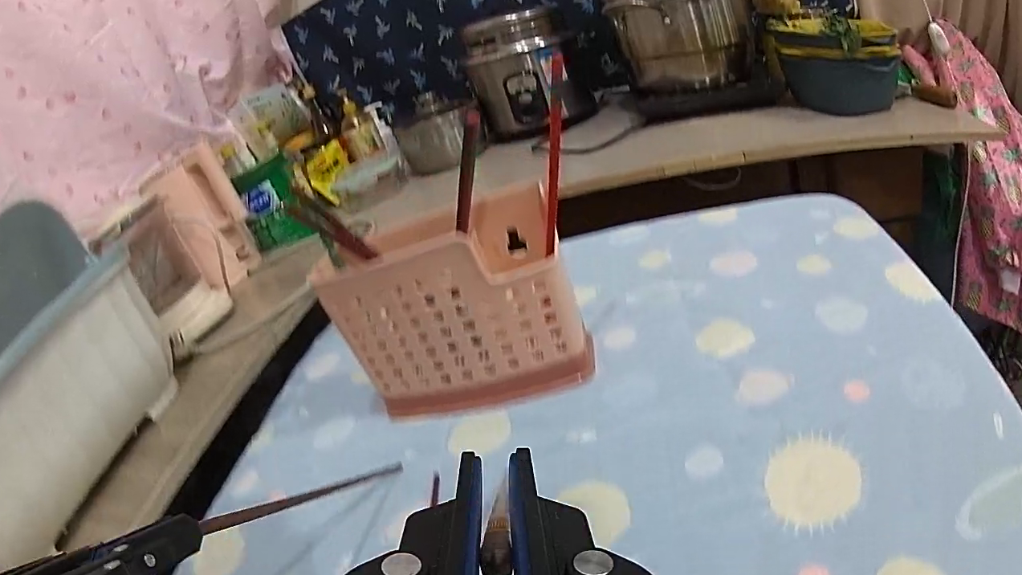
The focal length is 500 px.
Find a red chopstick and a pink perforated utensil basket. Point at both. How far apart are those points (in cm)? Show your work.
Red chopstick: at (552, 213), depth ~ 34.2 cm
Pink perforated utensil basket: at (453, 322), depth ~ 36.0 cm
Gap across the image ~ 10.4 cm
Depth gap = 36.0 - 34.2 = 1.8 cm
Total distance = sqrt(gap across the image**2 + depth gap**2) = sqrt(10.4**2 + 1.8**2) = 10.6 cm
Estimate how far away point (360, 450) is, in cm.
41.1
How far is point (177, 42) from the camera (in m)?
0.793
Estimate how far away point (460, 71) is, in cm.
113.4
